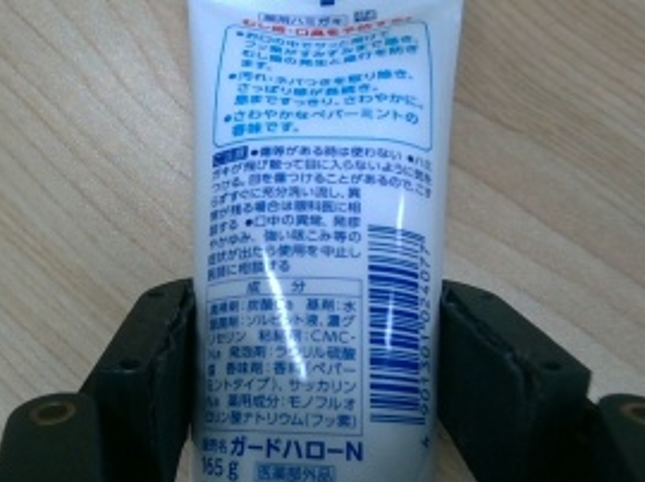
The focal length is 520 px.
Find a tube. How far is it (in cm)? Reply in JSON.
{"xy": [323, 72], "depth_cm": 8.5}
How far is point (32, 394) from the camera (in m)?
0.115
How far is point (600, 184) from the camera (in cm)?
11.0
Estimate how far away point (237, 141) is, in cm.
8.1
